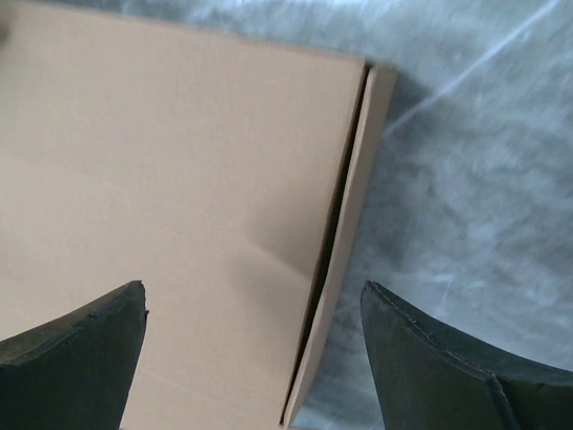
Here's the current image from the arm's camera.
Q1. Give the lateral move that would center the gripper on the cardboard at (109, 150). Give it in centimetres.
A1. Left 7 cm

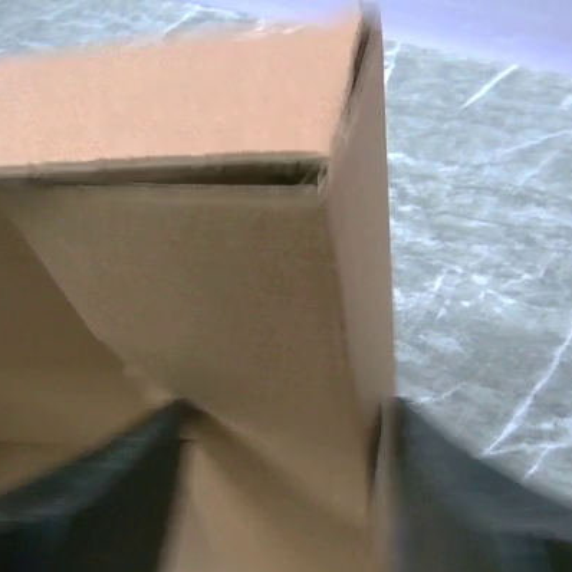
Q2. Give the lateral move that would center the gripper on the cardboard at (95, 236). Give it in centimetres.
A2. Left 3 cm

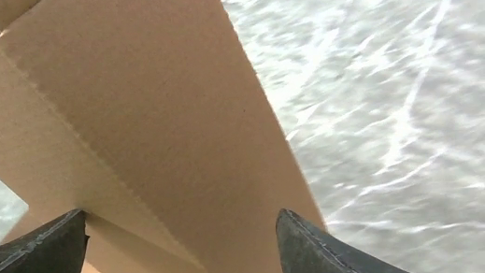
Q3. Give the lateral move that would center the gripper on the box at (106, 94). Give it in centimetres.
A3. Left 2 cm

